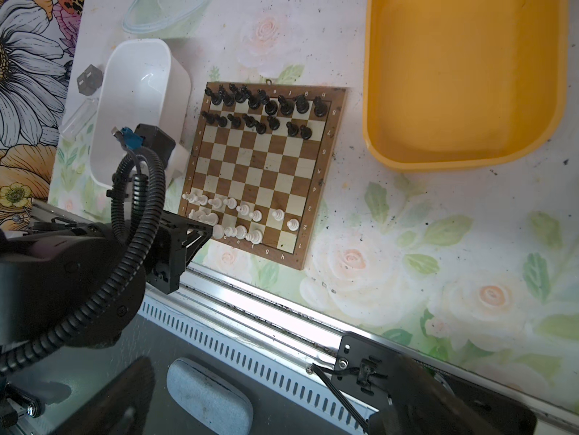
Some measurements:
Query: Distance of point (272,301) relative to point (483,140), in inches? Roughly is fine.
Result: approximately 13 in
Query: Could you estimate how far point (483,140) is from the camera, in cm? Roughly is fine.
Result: approximately 30 cm
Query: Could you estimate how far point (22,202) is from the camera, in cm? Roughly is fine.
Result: approximately 58 cm
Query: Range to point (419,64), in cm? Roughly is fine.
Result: approximately 33 cm
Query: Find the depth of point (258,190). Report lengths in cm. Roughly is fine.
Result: approximately 37 cm
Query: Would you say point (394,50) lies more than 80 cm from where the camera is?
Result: no
